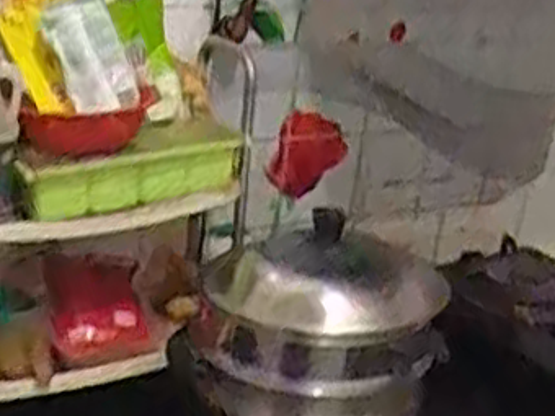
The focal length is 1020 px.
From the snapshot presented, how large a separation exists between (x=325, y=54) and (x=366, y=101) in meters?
0.110

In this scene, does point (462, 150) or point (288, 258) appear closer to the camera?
point (288, 258)

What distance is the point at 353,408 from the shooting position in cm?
107.2

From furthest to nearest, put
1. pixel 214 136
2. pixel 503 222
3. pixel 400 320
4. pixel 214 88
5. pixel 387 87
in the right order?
pixel 503 222
pixel 387 87
pixel 214 88
pixel 214 136
pixel 400 320

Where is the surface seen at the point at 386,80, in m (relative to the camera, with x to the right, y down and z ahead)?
(0.159, -0.187, 1.527)

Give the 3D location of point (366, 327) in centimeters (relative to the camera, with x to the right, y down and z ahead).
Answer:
(9.1, 12.2, 105.1)

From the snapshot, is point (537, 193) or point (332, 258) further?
point (537, 193)

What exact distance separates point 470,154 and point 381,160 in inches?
7.15

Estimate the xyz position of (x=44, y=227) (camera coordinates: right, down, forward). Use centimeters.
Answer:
(-24.5, 2.0, 106.3)

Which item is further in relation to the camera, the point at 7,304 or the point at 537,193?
the point at 537,193

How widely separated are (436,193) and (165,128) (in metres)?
0.607

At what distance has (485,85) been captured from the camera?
1656 millimetres

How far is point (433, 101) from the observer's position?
5.227ft

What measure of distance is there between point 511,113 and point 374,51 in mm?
329

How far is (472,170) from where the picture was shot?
5.489ft

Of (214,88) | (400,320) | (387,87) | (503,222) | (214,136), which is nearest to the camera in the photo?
(400,320)

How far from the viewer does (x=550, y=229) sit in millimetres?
1845

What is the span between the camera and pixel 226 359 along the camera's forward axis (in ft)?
3.535

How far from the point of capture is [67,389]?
1130 mm

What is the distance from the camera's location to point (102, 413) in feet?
3.846

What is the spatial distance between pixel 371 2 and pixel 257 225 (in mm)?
357

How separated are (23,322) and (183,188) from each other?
23.5cm

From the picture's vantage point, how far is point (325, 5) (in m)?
1.436
